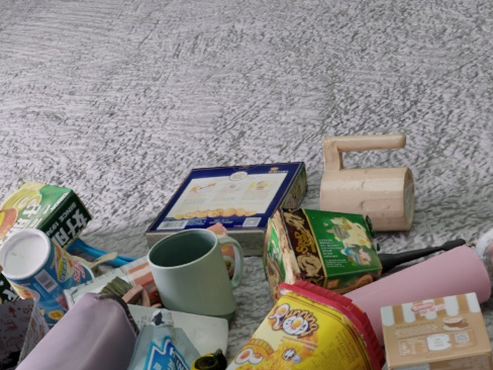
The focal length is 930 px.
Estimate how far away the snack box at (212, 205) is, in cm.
128.1
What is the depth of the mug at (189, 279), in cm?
108.1
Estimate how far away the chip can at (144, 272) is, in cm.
114.5
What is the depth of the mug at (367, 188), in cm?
116.1
